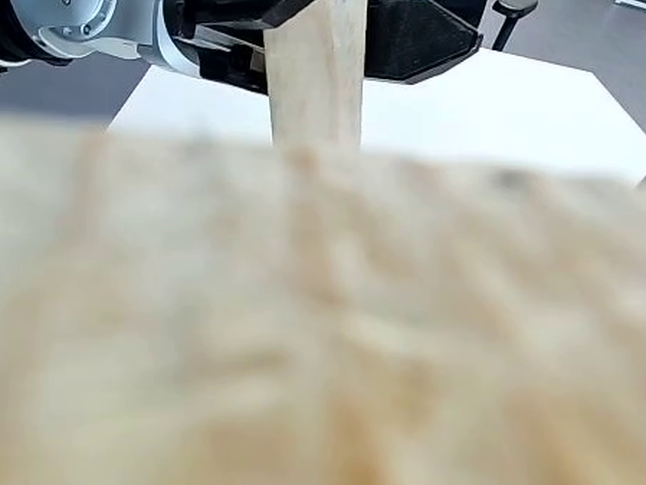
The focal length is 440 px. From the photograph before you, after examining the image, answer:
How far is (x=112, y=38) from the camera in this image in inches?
9.03

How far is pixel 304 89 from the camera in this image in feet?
0.539

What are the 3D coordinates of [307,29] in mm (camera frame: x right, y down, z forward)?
(-5, -73, 148)

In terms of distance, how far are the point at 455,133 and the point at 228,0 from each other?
1.500 feet

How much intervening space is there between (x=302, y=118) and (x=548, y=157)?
1.558ft

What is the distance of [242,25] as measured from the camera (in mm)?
140

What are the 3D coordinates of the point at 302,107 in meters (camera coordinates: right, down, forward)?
(-0.008, -0.053, 0.169)

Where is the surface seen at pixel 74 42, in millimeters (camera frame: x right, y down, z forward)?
(-137, -110, 237)

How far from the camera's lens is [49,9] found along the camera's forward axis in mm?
226

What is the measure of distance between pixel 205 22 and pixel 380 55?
0.212ft

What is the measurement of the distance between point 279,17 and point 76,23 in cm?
15.8

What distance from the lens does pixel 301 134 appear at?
178mm

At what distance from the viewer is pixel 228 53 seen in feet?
0.583

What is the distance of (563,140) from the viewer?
58.4 cm

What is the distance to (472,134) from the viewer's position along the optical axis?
552mm

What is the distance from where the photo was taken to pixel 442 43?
0.499 ft
